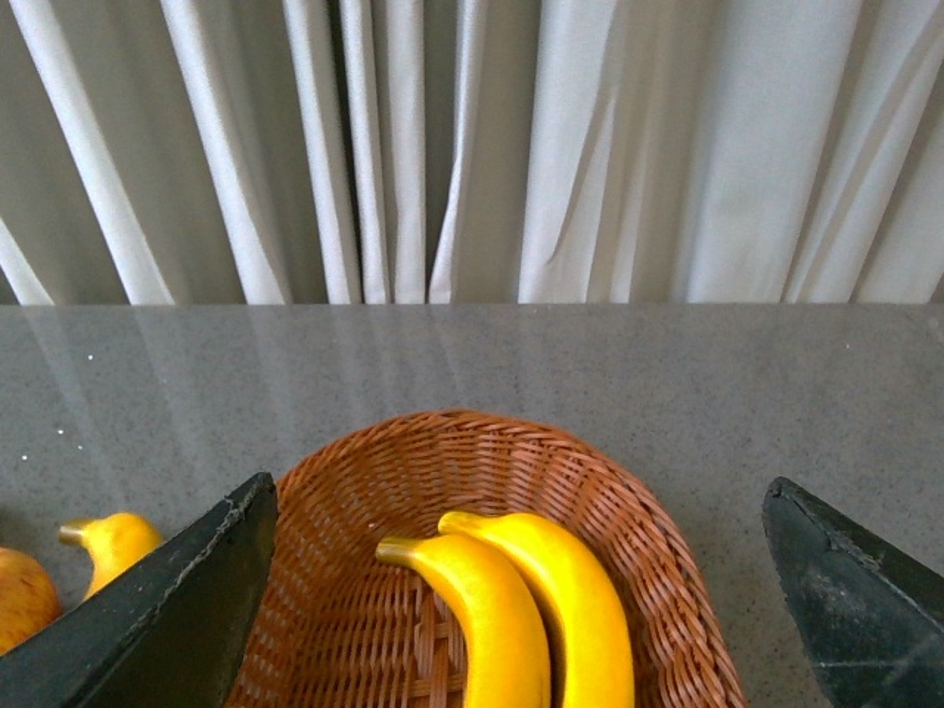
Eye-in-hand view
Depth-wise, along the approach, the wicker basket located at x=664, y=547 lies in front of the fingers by 13.6 centimeters.
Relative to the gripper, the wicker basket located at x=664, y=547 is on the right.
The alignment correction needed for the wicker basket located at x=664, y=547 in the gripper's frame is 9.0 centimeters right and 16.4 centimeters down.
